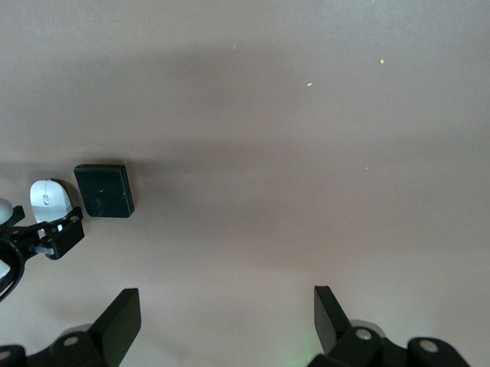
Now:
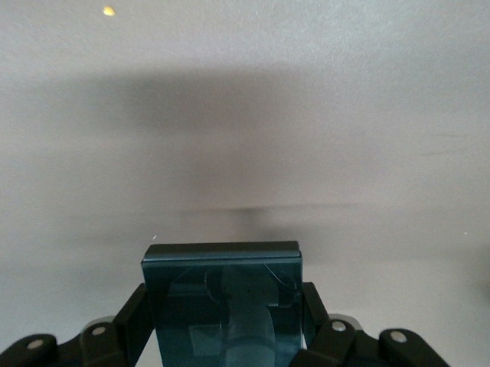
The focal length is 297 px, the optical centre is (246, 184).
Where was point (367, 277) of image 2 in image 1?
[477, 192]
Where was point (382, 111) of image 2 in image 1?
out of view
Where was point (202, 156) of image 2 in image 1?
[408, 127]
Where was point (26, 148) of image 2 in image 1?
[320, 121]
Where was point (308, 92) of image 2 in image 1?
[469, 98]
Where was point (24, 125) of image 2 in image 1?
[324, 110]
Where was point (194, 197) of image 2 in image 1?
[397, 147]
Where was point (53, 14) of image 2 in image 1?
[358, 61]
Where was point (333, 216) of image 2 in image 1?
[466, 159]
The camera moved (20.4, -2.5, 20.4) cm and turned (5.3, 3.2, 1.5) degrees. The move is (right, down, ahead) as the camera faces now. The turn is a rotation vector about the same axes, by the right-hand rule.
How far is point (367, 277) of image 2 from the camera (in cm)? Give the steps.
Same point in image 1: (477, 192)
Lens distortion: small
With the camera's turn undone = (477, 192) rotated by (-5.3, -3.2, -1.5) degrees = (453, 213)
Shift in x = 453 - 367 = 86 px
Pixels from centre = 453 - 246 = 207 px
Depth = (focal length · move right - pixels from centre · move ahead) / shift = (297 · 20.4 - 207 · 20.4) / 86 = (6058.8 - 4222.8) / 86 = 1836 / 86 = 21.3 cm
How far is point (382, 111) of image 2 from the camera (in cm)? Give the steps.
Same point in image 1: out of view, so can't triangulate
Depth ≈ 16.2 cm
